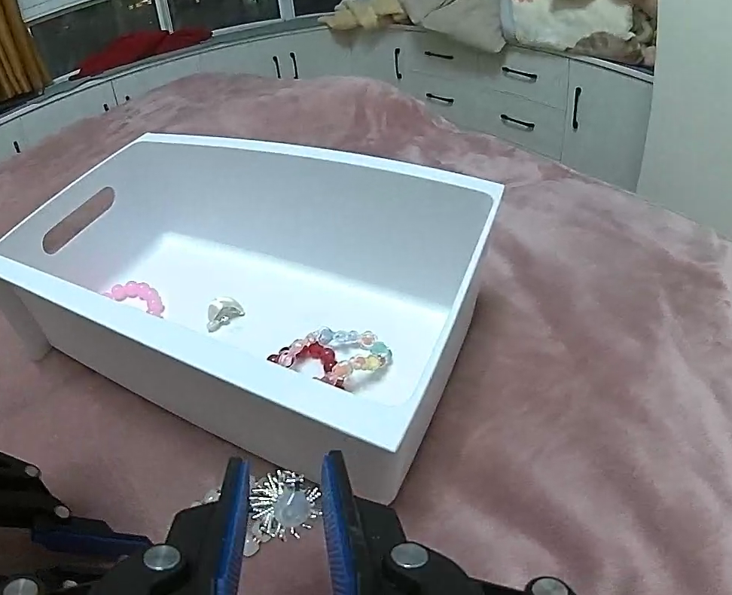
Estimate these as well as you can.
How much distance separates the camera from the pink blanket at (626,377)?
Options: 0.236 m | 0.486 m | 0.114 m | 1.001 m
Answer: 0.236 m
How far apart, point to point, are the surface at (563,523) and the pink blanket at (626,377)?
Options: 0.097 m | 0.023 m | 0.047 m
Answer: 0.097 m
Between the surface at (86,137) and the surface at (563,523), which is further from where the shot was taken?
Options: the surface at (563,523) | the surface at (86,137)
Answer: the surface at (86,137)
